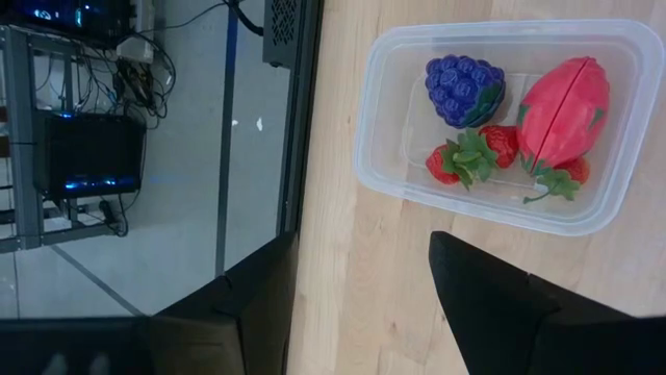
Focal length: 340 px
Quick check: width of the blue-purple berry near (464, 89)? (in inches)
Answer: That'd be about 2.0 in.
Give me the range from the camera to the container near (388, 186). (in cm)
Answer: Approximately 25.7 cm.
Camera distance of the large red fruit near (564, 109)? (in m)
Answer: About 0.196 m from the camera.
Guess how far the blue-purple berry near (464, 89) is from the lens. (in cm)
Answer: I'd say 22.3 cm.
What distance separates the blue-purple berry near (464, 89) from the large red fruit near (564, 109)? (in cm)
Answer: About 5.9 cm apart.
